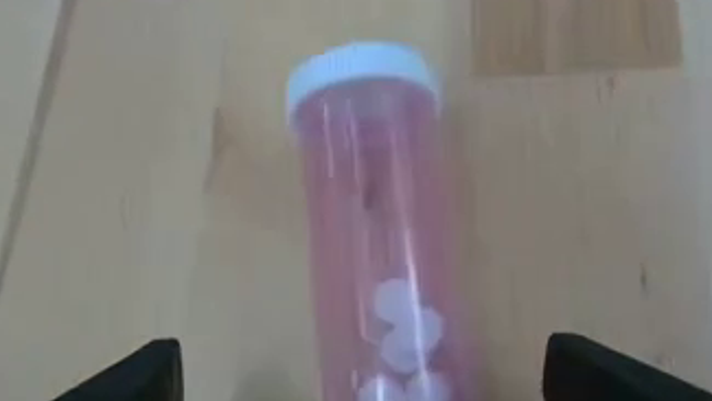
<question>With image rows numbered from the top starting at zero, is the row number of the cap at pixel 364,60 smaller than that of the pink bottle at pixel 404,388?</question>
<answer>Yes</answer>
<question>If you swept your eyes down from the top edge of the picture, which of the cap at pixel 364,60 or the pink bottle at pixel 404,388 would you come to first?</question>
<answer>The cap</answer>
